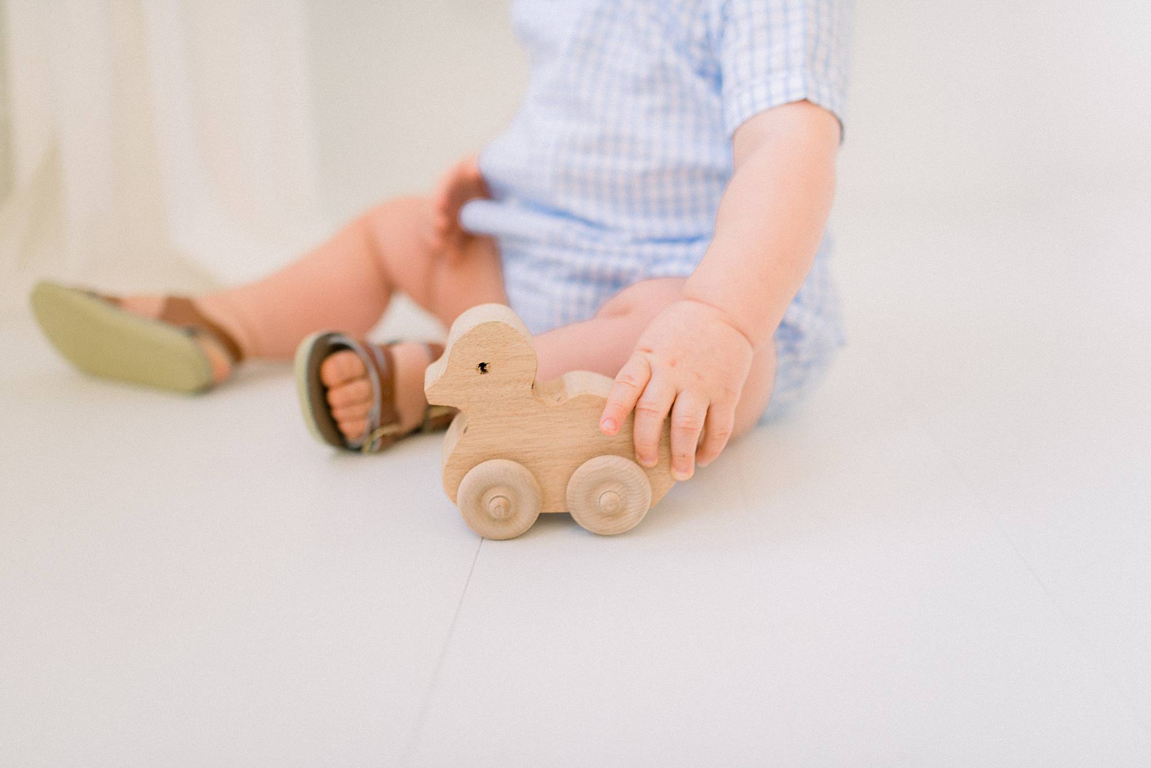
So how far away from us is the brown leather sandal at [132, 337] in this picture?
[1] 1427mm
[2] 983mm
[3] 466mm
[4] 677mm
Answer: 2
Quick one: depth of pixel [462, 482]?
[1] 757mm
[2] 511mm
Answer: 1
What's the depth to the wooden duck toy at [532, 437]?
[1] 759mm
[2] 440mm
Answer: 1
